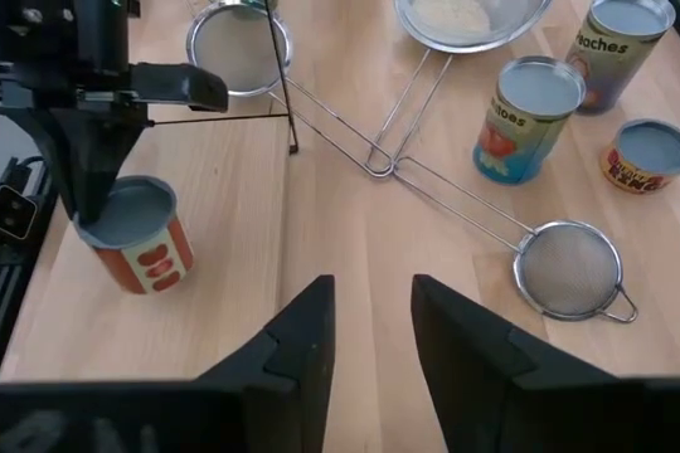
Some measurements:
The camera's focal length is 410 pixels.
**Question:** how far is the strainer at pixel [566, 266] off the gripper centerline, left or right? Report lengths in meters. No need to be exact.
**Answer:** Right by 0.17 m

**Question:** What depth would a depth sensor at the camera report for the labelled tomato can at pixel [135, 237]? Report lengths in meters. No need to be exact.
**Answer:** 0.27 m

**Question:** Is the strainer at pixel [566, 266] still farther away than 0.1 m along the line the tool tip is pointing? (Y/N)
**Answer:** Y

**Question:** How should I move, left or right, to get my gripper in line with the labelled tomato can at pixel [135, 237]?
**Answer:** Left

